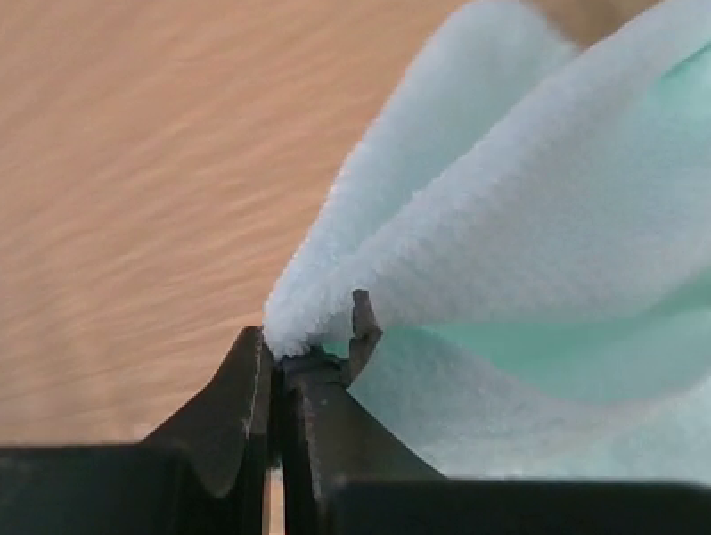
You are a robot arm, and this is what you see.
What's the z-distance of the surface at (200, 70) from the camera? Round it. -> 44 cm
For this photo, is the surface at (553, 41) or the surface at (127, 38) closer to the camera? -> the surface at (553, 41)
What depth does the camera see the surface at (619, 346) at? Round it. -> 27 cm
For this photo, is the surface at (640, 309) or the surface at (34, 366) closer to the camera? -> the surface at (640, 309)
How far into the scene is the surface at (273, 230), counting from the camera? Round it. -> 42 cm
How much is the distance from the surface at (619, 346) to the surface at (127, 38)? Round it. -> 39 cm
Any idea how far the surface at (273, 230) is from the surface at (640, 309)? Round it. -> 22 cm
